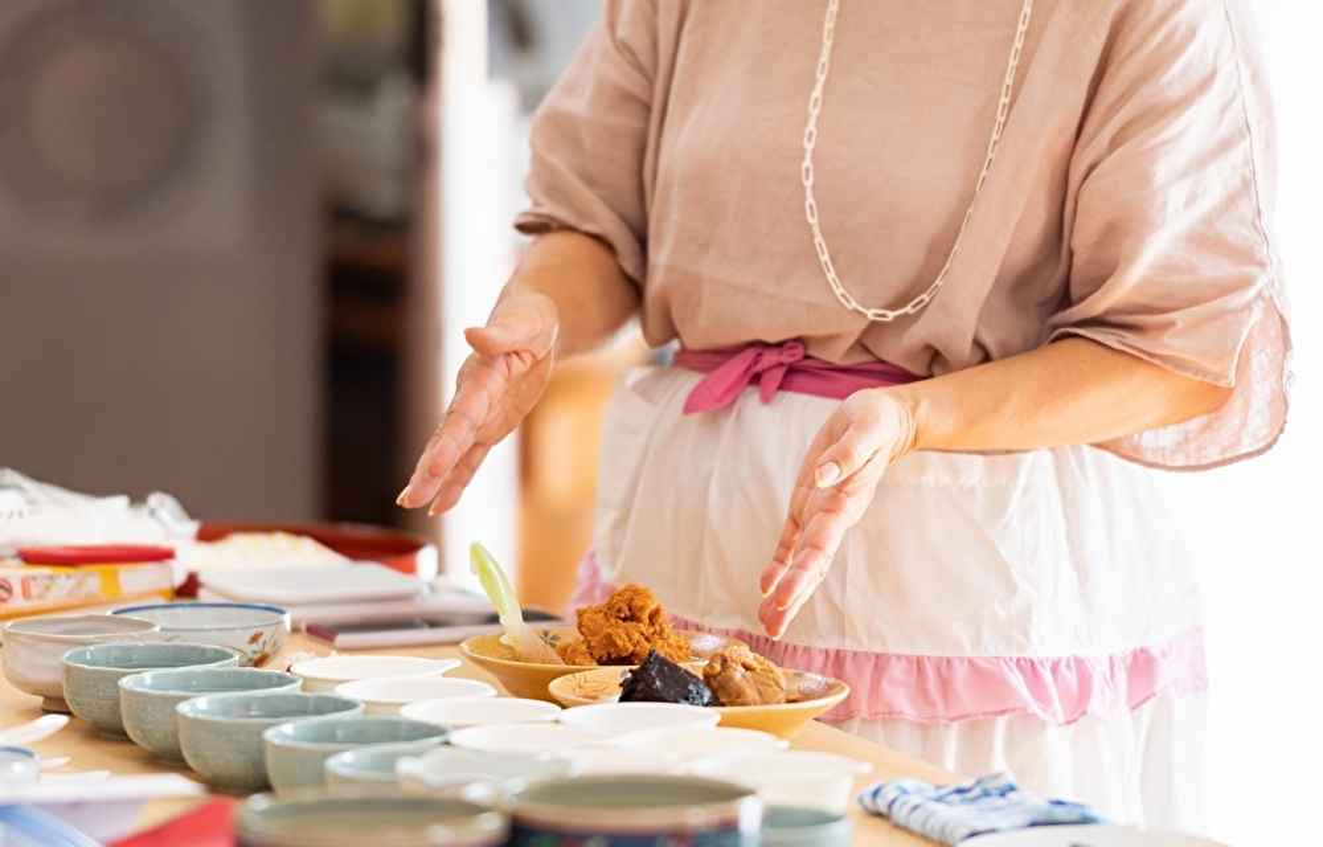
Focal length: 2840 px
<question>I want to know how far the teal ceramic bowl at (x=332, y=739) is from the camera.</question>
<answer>1.78 m.</answer>
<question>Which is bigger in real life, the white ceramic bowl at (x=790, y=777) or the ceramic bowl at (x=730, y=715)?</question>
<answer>The ceramic bowl.</answer>
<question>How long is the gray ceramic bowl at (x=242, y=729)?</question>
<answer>0.12 m.</answer>
